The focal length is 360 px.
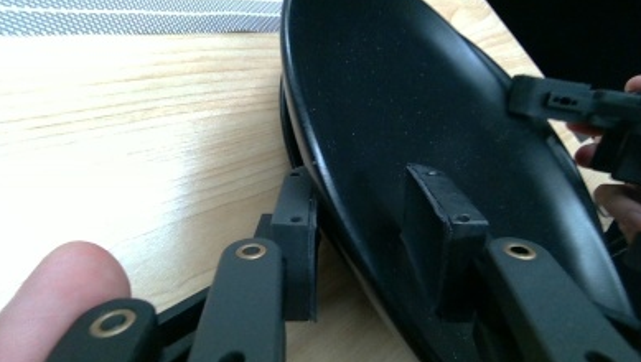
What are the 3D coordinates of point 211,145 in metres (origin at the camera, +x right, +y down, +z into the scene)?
(-0.047, -0.015, 0.157)

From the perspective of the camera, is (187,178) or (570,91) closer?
(187,178)

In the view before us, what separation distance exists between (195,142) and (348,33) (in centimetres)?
8.5

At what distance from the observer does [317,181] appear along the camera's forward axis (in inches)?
3.49

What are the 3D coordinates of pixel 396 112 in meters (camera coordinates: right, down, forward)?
(0.037, -0.034, 0.174)

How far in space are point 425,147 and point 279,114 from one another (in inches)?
2.98

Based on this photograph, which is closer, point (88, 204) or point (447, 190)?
point (447, 190)

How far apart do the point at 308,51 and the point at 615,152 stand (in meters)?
0.22

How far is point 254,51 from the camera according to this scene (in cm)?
19.4

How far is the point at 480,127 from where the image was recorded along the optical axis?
0.21 meters

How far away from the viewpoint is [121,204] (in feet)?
0.42

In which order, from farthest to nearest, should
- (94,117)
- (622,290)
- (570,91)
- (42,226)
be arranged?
(570,91)
(622,290)
(94,117)
(42,226)

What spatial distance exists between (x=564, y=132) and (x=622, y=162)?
0.539 ft

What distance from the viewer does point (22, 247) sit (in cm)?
11.0

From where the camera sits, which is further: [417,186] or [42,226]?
[42,226]

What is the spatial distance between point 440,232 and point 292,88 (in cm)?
5.4

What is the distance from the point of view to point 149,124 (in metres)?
0.15

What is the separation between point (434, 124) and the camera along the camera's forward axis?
0.19 meters

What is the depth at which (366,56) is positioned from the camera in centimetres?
17.2

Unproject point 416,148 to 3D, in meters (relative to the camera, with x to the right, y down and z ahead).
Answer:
(0.046, -0.015, 0.170)

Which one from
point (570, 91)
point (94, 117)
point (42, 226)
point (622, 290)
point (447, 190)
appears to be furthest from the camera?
point (570, 91)

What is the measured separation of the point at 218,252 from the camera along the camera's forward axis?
13.8 centimetres

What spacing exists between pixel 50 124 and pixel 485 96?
0.709 feet
